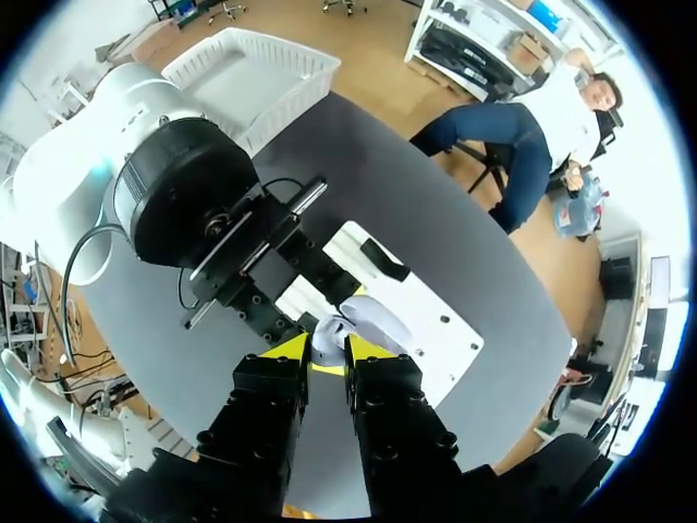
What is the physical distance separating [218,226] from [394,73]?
6.027 ft

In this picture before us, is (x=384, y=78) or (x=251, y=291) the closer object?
(x=251, y=291)

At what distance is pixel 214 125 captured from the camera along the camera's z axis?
0.079 m

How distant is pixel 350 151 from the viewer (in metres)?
0.336

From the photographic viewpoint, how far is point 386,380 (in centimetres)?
7.2

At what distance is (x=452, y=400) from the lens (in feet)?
0.958

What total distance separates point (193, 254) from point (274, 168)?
10.02 inches

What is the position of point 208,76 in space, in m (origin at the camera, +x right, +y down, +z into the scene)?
(-0.291, -0.405, 0.348)

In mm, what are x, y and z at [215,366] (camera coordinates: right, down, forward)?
(-178, 167, 278)

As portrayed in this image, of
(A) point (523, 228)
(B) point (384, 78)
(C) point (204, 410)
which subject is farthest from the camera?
(B) point (384, 78)

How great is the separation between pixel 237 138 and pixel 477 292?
41.9 centimetres

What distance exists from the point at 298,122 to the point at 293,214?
0.288 meters

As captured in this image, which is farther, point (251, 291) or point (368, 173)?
point (368, 173)

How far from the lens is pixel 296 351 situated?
92 mm

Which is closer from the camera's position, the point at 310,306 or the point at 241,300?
the point at 241,300

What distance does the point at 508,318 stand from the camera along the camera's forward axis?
1.040 feet

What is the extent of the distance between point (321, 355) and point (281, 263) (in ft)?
0.703

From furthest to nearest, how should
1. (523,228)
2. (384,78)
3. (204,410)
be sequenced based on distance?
(384,78) → (523,228) → (204,410)

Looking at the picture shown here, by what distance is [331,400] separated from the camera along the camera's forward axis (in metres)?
0.283

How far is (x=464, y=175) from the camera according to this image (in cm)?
118.1

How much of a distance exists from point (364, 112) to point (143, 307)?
0.509 m

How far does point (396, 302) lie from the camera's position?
30.2 cm

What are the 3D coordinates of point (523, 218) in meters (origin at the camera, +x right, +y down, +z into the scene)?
(0.742, -0.141, 0.683)
